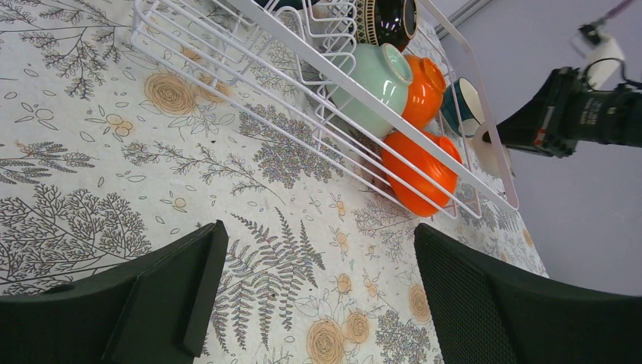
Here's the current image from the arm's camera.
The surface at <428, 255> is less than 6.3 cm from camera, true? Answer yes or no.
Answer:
No
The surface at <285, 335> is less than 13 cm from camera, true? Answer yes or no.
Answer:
No
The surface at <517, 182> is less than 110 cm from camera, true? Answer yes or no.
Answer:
Yes
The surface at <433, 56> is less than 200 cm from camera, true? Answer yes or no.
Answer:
Yes
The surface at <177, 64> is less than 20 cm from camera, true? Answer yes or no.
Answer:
No
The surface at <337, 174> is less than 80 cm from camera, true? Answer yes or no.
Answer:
Yes
